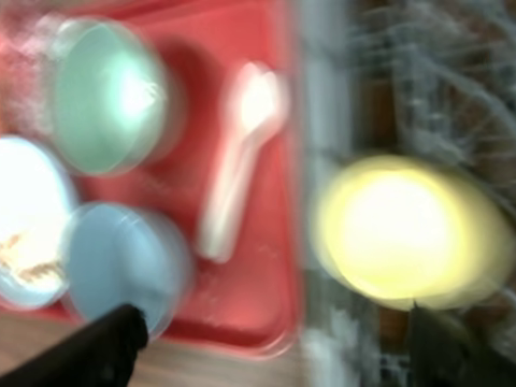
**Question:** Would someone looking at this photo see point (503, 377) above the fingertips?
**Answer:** No.

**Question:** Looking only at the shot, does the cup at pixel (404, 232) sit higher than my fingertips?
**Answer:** Yes.

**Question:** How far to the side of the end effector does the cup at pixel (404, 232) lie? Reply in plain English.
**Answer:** Measured left/right from the fingertips, the cup at pixel (404, 232) sits 5.2 centimetres to the right.

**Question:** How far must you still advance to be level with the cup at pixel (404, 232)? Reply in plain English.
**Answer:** The axial distance from the jaws to the cup at pixel (404, 232) is 4.6 centimetres.

